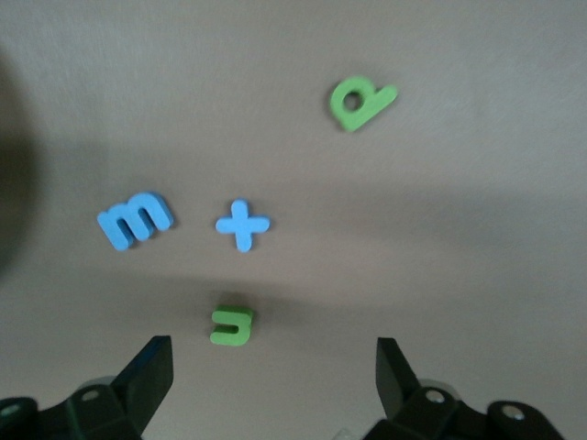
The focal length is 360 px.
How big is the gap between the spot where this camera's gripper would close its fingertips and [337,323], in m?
0.071

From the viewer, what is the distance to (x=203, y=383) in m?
0.233

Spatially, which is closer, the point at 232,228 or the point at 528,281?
the point at 232,228

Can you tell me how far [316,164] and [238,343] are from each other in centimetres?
11.8

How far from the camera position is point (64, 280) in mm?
212

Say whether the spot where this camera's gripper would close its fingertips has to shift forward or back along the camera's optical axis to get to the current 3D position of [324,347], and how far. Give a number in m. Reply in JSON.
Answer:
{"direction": "forward", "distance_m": 0.065}

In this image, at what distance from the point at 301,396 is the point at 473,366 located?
0.118 m

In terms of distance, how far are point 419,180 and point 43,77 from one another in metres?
0.211

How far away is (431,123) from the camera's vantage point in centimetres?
19.8

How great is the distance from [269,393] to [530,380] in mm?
179

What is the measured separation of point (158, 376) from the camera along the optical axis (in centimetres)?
13.6

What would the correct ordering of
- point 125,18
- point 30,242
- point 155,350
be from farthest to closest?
1. point 30,242
2. point 125,18
3. point 155,350

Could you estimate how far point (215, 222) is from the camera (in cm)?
20.7

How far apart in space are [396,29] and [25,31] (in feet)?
0.623

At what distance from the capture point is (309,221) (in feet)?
0.684

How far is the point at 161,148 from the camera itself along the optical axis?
19.5 cm

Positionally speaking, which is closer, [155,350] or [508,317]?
[155,350]

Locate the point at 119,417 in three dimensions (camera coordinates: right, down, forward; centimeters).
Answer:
(-4.5, 4.9, 9.0)

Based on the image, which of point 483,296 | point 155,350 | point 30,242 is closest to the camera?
point 155,350

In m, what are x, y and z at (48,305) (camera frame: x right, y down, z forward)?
(-0.152, 0.050, 0.215)

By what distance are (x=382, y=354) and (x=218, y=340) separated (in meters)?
0.114

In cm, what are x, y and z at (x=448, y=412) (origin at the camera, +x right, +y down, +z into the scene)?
(4.2, 5.2, 9.8)

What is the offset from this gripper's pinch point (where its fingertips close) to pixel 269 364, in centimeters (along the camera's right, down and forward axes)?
(-0.7, 2.9, 6.7)

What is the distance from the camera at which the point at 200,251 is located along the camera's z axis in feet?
0.691

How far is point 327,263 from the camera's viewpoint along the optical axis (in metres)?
0.215

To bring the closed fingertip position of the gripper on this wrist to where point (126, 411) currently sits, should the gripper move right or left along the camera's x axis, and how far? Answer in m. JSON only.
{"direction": "left", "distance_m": 0.043}

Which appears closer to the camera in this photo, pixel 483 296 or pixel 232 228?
pixel 232 228
